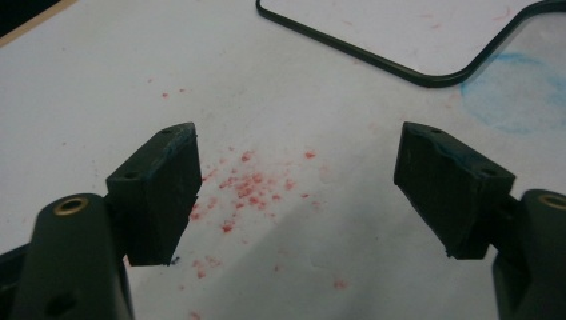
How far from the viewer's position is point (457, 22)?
6.25 inches

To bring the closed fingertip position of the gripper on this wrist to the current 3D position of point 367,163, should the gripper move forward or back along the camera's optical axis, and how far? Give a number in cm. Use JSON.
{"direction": "forward", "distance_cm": 2.3}

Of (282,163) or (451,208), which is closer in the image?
(451,208)

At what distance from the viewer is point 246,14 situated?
0.22 meters

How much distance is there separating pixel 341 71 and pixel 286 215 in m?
0.09

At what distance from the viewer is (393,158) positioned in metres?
0.13

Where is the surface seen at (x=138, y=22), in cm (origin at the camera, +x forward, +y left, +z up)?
(25.4, 12.8, 12.2)

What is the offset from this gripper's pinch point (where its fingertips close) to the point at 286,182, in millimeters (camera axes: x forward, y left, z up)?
(27, 3, -15)

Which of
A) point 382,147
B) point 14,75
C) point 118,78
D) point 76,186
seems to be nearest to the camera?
point 382,147

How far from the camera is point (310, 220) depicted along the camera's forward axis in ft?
0.40

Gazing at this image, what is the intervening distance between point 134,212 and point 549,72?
0.585 ft

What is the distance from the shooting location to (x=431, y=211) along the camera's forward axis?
0.08m

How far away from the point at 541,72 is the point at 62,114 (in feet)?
0.94

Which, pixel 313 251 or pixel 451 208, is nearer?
pixel 451 208

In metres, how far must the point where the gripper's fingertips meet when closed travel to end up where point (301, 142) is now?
0.04

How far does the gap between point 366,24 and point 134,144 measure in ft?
0.52

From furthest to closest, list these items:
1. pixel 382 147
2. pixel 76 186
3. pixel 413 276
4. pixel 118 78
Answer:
pixel 118 78, pixel 76 186, pixel 382 147, pixel 413 276

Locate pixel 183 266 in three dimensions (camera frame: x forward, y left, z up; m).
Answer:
(0.125, 0.043, -0.046)

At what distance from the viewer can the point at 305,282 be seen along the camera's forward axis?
4.36 inches

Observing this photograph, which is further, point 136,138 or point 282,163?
point 136,138

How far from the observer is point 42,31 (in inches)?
11.48

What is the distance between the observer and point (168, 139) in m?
0.09

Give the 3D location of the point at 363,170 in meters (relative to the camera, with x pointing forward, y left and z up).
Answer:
(0.129, -0.036, -0.004)

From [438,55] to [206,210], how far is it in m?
0.14

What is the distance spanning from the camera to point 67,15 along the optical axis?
299 millimetres

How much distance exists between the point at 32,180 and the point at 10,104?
10.1 cm

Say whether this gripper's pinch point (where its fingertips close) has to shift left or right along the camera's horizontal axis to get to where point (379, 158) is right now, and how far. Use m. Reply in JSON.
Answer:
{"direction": "right", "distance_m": 0.039}
